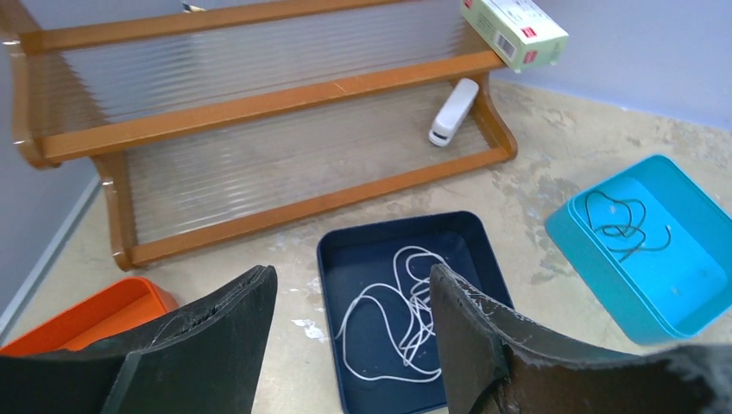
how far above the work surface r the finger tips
269 mm
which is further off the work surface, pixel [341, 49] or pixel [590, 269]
pixel [341, 49]
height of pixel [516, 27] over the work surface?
195 mm
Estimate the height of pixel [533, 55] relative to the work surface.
181 mm
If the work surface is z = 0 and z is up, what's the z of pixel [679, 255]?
0 mm
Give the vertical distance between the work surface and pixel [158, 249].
23 mm
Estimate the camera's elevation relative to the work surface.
412 mm
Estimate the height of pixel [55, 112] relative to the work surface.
154 mm
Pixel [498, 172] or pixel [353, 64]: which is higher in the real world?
pixel [353, 64]
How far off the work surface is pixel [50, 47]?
160 mm
